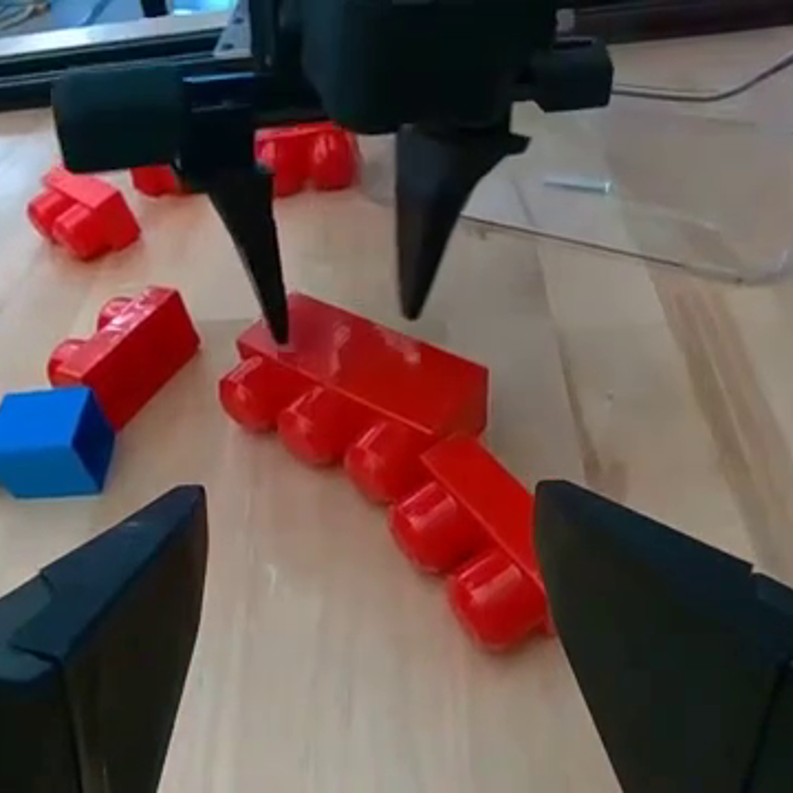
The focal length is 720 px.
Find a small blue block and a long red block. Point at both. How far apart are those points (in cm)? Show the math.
Small blue block: pixel (36, 448), depth ≈ 27.0 cm
Long red block: pixel (364, 393), depth ≈ 26.0 cm
Offset across the image ≈ 12.5 cm
Depth offset = 27.0 - 26.0 = 1.0 cm
Distance = √(offset across the image² + depth offset²) = √(12.5² + 1.0²) = 12.5 cm
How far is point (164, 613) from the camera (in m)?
0.085
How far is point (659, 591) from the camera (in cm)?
7.4
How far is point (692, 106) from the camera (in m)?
0.430
